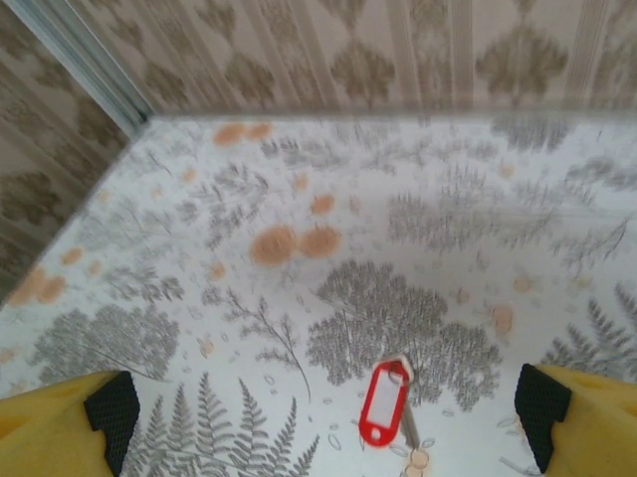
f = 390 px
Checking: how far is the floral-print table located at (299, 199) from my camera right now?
About 34.7 cm
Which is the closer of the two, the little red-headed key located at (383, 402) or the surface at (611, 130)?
The little red-headed key located at (383, 402)
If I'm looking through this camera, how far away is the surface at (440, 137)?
About 33.5 cm
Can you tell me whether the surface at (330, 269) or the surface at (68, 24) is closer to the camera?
The surface at (330, 269)
